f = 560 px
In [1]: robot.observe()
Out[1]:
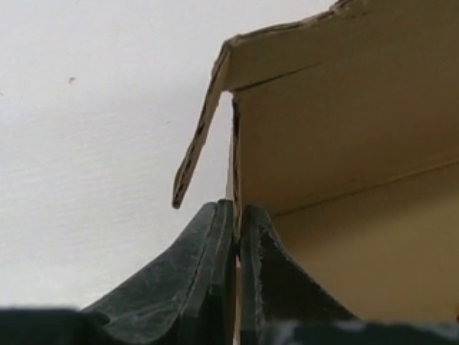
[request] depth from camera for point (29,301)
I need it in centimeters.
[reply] ~25.1 centimeters
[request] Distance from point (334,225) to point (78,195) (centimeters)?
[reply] ~12.2 centimeters
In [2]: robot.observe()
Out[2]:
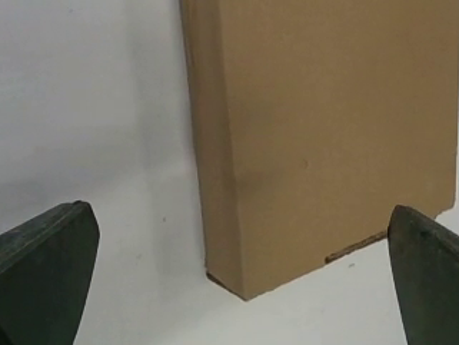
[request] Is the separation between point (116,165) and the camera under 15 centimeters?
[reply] no
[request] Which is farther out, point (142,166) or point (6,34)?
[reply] point (142,166)
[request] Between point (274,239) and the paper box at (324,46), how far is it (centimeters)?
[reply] ~7.6 centimeters
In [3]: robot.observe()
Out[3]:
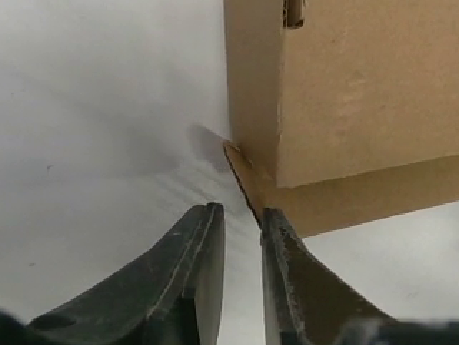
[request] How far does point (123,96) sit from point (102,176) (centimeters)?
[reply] ~2.4 centimeters
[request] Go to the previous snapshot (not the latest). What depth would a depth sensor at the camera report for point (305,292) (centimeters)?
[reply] ~28.0 centimeters
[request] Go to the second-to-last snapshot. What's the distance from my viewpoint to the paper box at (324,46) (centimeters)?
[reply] ~21.0 centimeters
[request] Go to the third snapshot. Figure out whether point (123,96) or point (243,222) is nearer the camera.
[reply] point (123,96)
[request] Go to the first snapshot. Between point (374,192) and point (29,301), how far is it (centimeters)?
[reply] ~16.7 centimeters
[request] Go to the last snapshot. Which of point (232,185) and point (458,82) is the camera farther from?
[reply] point (232,185)
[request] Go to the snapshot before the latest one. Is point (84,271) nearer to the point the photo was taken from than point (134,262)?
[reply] yes
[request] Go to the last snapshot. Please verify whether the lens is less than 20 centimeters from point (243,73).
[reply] yes
